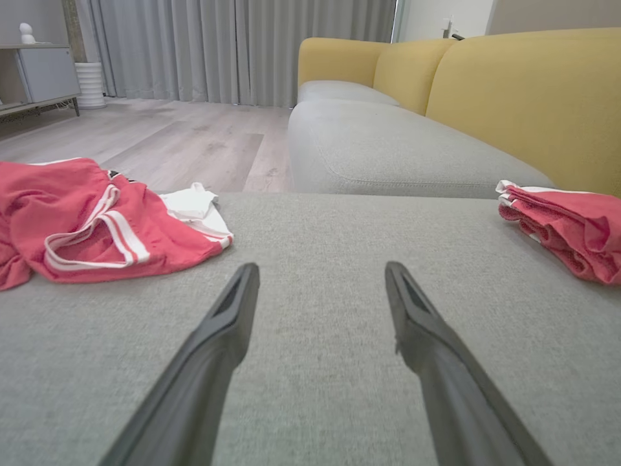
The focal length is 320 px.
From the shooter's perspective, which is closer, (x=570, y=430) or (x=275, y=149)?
(x=570, y=430)

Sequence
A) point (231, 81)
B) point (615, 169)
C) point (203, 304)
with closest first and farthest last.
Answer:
1. point (203, 304)
2. point (615, 169)
3. point (231, 81)

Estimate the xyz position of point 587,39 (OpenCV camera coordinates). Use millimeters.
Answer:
(676, -477, 738)

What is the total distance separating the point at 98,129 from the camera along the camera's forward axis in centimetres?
217.5

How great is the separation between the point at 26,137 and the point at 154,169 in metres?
1.066

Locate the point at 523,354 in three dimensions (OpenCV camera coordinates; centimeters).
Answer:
(14.0, 8.0, 19.7)

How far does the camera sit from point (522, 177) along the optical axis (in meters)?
0.700

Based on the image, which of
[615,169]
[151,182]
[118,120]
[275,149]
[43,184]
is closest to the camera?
[43,184]

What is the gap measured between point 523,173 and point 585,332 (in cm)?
61.9

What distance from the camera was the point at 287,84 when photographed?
349.7 centimetres

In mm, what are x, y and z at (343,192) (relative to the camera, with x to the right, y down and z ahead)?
(67, -82, 646)

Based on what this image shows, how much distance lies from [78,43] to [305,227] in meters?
3.440

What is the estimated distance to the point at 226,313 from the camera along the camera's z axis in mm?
80

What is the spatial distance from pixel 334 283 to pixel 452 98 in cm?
138.2

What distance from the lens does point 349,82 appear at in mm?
2553

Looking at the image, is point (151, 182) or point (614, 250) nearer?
point (614, 250)

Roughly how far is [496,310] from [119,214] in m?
0.322

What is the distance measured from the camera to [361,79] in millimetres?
2671

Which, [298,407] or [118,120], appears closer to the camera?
[298,407]

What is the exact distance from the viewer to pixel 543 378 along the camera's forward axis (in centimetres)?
18.3

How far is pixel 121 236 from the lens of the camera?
0.271 metres

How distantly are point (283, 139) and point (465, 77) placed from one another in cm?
129.8

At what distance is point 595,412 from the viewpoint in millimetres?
166
